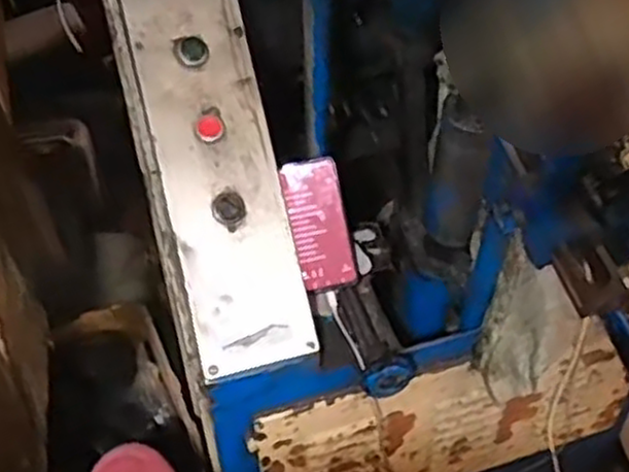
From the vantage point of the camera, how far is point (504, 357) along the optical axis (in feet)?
3.042

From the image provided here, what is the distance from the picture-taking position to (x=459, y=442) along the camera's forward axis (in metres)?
1.088

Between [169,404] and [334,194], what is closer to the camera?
[334,194]

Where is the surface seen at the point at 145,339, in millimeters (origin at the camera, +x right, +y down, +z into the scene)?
(-249, 155, 1204)

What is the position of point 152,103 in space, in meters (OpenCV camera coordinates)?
(-0.167, -0.139, 0.832)

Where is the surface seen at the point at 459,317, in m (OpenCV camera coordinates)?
(0.193, 0.108, 1.015)

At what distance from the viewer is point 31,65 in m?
1.545

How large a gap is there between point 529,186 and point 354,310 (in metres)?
0.329

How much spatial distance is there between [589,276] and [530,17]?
39.7 centimetres

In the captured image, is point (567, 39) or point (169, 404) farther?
point (169, 404)

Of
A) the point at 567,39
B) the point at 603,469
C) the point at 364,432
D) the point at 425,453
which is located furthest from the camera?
the point at 603,469

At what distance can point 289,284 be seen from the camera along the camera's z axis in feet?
2.860

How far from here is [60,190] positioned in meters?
1.599

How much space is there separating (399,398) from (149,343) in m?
0.443

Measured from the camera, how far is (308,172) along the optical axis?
3.053 ft

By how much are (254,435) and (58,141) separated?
0.895 m

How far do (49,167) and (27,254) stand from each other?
0.747 metres

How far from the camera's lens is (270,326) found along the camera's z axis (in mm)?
863

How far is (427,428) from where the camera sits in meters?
1.029

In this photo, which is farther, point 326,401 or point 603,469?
point 603,469

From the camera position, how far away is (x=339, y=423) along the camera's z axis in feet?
3.131

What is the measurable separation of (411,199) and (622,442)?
2.370 ft

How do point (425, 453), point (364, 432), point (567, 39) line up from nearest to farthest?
point (567, 39)
point (364, 432)
point (425, 453)
